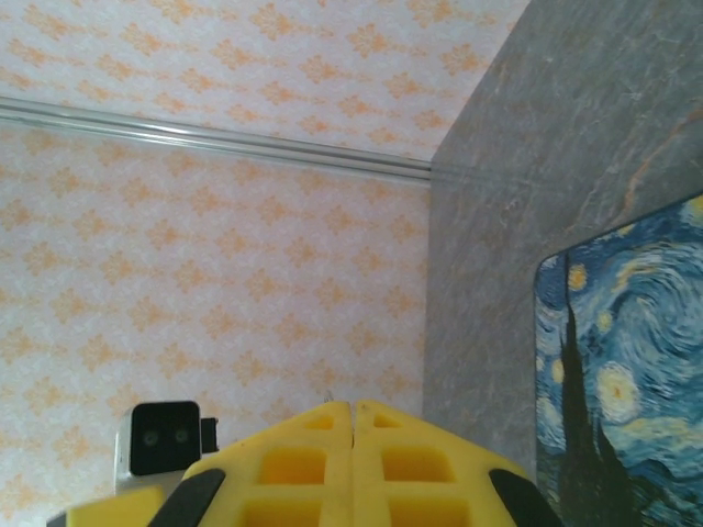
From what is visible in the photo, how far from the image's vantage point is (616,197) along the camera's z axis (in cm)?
28.9

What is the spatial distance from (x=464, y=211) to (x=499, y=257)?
0.137 m

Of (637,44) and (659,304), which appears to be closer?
(659,304)

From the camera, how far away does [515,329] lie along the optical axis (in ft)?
1.331

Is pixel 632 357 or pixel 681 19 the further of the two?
pixel 681 19

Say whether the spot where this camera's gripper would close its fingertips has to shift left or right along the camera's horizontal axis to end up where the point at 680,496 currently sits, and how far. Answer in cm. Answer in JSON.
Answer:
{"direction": "right", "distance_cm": 10.4}

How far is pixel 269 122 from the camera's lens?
2.494ft

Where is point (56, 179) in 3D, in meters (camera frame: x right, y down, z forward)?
(-0.534, -0.143, 0.758)

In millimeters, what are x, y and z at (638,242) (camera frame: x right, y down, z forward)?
(111, -7, 167)

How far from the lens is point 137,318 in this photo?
71.7 centimetres

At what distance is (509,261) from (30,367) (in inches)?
28.98

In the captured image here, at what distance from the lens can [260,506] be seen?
5.9 centimetres

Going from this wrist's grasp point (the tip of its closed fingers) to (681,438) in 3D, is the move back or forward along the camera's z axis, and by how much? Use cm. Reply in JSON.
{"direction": "forward", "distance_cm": 4.6}

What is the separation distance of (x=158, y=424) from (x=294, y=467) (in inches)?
8.77

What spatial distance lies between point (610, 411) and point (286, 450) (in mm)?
155

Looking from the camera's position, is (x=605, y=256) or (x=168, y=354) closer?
(x=605, y=256)

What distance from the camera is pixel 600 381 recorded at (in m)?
0.179

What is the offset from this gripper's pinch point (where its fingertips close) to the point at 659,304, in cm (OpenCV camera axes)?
(10.9, -1.9, 6.0)

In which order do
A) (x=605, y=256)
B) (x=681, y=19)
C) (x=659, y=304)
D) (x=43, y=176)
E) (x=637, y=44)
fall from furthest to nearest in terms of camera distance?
(x=43, y=176), (x=637, y=44), (x=681, y=19), (x=605, y=256), (x=659, y=304)

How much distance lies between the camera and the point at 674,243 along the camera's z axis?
0.150 metres

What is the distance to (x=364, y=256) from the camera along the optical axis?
0.799 metres

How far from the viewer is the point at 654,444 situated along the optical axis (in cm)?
15.0

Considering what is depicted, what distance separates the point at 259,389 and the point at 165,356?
166 millimetres

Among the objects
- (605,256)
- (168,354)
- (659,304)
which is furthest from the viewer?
(168,354)

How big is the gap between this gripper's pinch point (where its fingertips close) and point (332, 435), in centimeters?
2.0

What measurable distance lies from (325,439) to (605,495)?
6.10 inches

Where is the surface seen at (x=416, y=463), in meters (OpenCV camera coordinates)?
(0.010, 0.034, 0.072)
